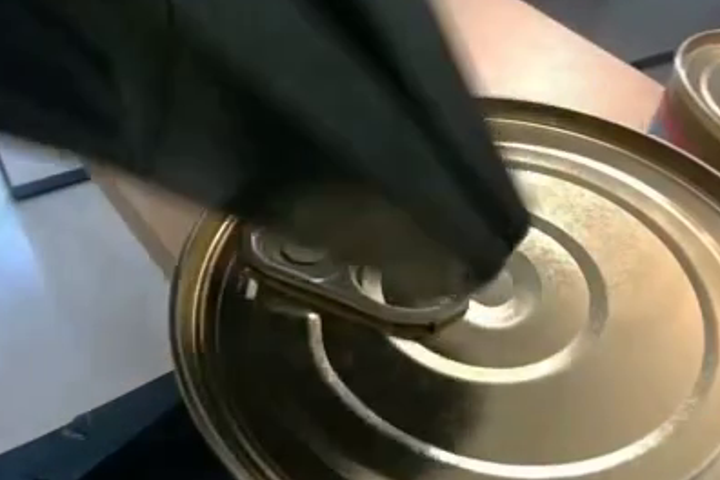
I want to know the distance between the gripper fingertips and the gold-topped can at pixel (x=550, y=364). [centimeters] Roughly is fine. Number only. 3
